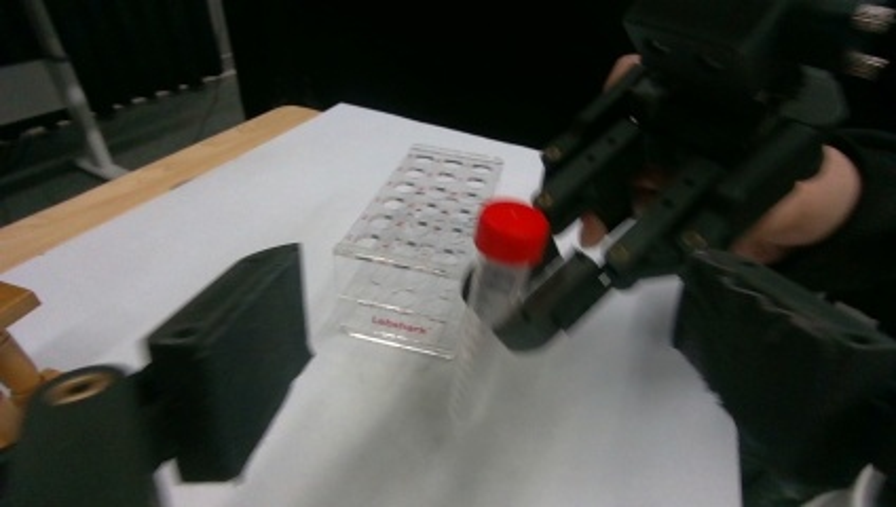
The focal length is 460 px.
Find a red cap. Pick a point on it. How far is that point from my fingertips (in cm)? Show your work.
Where the fingertips would meet: at (487, 284), depth ≈ 11.4 cm
Red cap: at (512, 229), depth ≈ 13.5 cm
Ahead = object depth - fingertip depth = 13.5 - 11.4 = 2.1 cm
Right of the fingertips ≈ 0.9 cm
Down from the fingertips ≈ -1.5 cm
Straight-line distance = √(ahead² + right² + down²) = √(2.1² + 0.9² + (-1.5)²) = 2.7 cm
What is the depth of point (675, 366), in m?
0.308
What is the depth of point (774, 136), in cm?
14.5
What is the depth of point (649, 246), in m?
0.144
